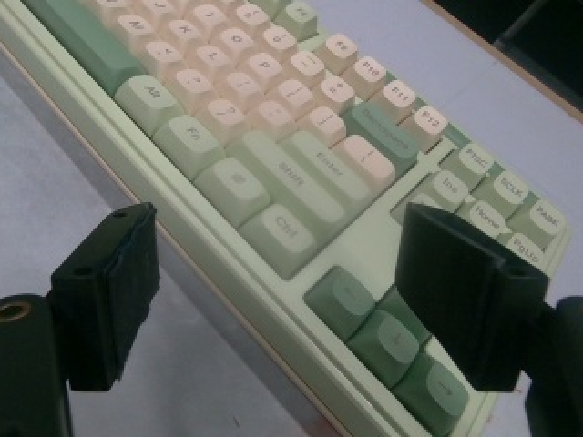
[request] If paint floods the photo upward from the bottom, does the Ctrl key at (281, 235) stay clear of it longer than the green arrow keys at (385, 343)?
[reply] yes
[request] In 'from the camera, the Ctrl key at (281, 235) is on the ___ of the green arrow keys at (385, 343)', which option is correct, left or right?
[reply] left
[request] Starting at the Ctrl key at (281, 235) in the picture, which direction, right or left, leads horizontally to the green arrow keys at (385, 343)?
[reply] right
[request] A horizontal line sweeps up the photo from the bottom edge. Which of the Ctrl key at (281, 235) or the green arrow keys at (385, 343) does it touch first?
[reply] the green arrow keys
